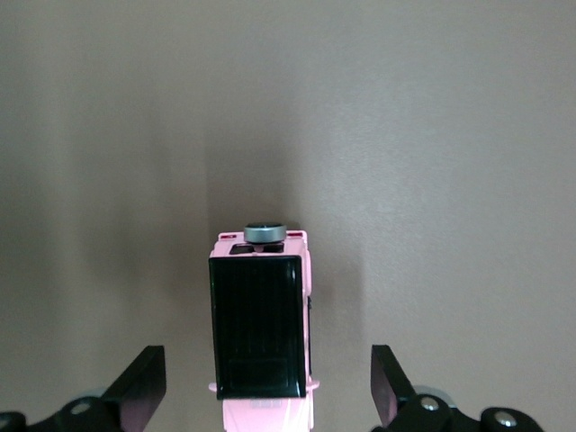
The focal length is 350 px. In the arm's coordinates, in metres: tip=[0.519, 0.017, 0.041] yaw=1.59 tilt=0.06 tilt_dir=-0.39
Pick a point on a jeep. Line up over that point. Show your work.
Jeep: at (261, 332)
Spot straight below the gripper: (268, 351)
Error right in the image ≈ -0.003 m
Error up in the image ≈ 0.011 m
Image right, in the arm's axes = (cos(yaw), sin(yaw)) = (cos(1.59), sin(1.59)) = (-0.019, 1.000)
Image up, in the arm's axes = (-sin(yaw), cos(yaw)) = (-1.000, -0.019)
Move = error right × image right + error up × image up = -0.003 × (-0.019, 1.000) + 0.011 × (-1.000, -0.019) = (-0.011, -0.003) m
Goal = tip + move = (0.519, 0.017) + (-0.011, -0.003) = (0.508, 0.014) m
Length of the move = √((-0.011)² + (-0.003)²) = 0.011 m
Lined up to begin with (within 0.02 m)? 0.011 < 0.02, so yes
